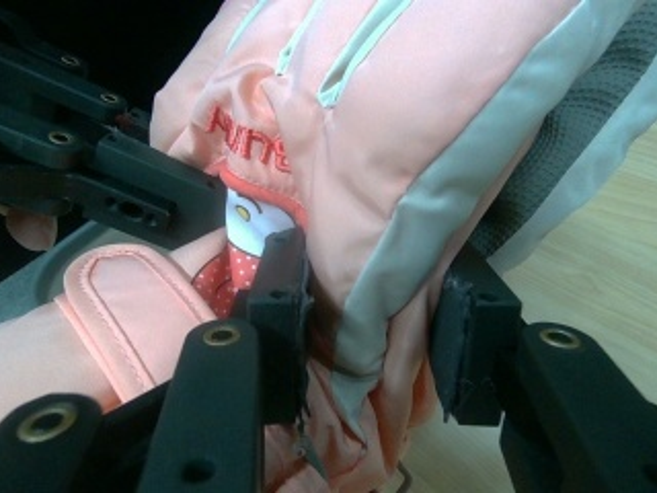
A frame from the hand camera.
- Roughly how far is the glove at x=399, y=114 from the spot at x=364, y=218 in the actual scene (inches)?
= 0.7
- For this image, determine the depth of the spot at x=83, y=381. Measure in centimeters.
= 7.7
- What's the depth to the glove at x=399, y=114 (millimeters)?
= 70
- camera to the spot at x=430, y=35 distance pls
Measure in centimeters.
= 6.9
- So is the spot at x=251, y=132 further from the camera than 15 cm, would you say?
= no
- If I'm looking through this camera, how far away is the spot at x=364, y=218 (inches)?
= 3.1
